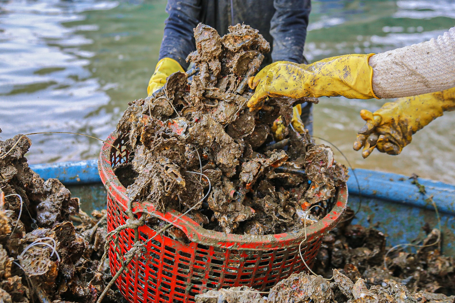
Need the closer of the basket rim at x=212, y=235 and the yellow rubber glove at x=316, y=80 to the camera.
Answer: The basket rim is nearer.
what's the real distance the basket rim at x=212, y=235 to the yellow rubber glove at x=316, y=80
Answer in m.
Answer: It comes to 0.36 m.
